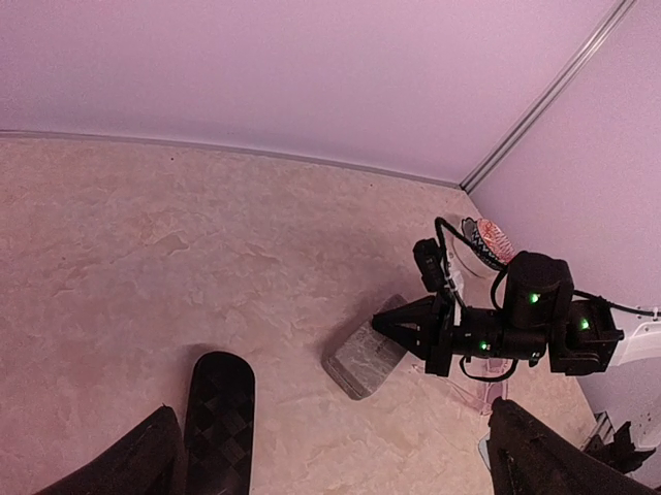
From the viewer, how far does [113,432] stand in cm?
25.9

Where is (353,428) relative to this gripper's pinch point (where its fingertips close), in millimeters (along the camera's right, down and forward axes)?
(24, 155, 287)

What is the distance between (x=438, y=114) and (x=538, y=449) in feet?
2.543

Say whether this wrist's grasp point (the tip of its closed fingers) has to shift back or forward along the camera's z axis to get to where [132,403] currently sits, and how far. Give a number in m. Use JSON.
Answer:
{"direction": "forward", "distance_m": 0.192}

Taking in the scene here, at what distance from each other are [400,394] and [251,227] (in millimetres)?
302

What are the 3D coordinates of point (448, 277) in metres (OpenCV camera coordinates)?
(0.119, 0.030, 0.358)

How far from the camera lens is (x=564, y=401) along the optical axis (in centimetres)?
60.4

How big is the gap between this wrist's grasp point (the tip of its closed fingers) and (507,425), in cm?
4.8

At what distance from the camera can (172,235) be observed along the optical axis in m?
0.426

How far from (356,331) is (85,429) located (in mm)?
317

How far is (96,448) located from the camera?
0.792 feet

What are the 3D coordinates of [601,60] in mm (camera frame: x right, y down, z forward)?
(680, -474, 655)

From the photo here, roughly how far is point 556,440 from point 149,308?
0.380m

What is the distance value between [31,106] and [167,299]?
1.223 feet

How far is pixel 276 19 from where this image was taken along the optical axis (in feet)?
1.475

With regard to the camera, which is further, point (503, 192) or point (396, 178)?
point (503, 192)

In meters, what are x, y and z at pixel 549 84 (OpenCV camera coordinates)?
(0.565, -0.426, 0.762)

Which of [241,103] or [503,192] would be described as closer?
[241,103]

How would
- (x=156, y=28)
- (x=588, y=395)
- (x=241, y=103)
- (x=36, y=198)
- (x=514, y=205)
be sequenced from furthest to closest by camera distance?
(x=514, y=205)
(x=588, y=395)
(x=241, y=103)
(x=156, y=28)
(x=36, y=198)

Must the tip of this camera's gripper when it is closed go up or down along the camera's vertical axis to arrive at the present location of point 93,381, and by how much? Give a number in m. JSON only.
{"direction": "down", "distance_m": 0.074}

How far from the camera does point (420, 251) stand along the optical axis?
1.213 feet

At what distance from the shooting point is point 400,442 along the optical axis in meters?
0.394

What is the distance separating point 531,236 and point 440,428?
64.2cm

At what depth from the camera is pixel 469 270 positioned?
707 millimetres

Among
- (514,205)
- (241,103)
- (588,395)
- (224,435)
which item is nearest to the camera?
(224,435)

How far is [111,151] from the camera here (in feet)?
1.482

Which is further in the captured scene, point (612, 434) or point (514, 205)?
point (514, 205)
